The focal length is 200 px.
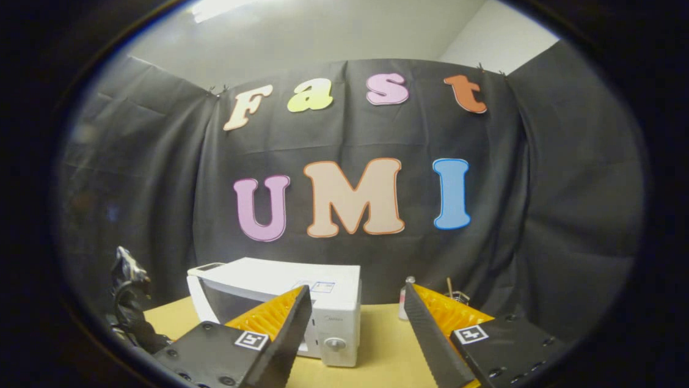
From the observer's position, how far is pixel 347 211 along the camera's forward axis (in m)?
0.74

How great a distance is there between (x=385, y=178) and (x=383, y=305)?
0.58 metres

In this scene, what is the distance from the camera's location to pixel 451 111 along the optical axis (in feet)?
2.34

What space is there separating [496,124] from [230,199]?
1.33m

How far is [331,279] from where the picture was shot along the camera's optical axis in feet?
1.50

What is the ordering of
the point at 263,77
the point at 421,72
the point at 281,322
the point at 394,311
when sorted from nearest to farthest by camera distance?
the point at 281,322 < the point at 394,311 < the point at 421,72 < the point at 263,77

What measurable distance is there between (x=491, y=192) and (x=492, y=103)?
0.53 meters

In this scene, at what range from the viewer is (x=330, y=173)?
771mm

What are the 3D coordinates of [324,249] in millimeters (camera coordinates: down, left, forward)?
(245, 82, 735)

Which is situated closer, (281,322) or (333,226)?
(281,322)

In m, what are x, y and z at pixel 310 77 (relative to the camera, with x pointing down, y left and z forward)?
(-0.722, 0.192, 0.884)

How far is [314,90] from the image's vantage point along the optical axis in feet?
2.83

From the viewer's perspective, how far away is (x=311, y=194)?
0.77 m

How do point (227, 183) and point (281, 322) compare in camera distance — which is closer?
point (281, 322)

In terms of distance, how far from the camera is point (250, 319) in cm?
8.3

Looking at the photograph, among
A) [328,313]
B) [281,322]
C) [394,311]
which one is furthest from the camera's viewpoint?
[394,311]

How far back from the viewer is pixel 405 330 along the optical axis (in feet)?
1.51

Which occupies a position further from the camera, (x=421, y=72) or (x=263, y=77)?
(x=263, y=77)

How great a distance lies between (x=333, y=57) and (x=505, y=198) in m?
1.31

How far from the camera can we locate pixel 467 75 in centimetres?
71.1

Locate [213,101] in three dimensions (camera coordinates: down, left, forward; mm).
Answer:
(-766, 940, 1007)

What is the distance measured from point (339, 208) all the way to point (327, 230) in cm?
11.0

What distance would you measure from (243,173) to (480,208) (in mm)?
1061
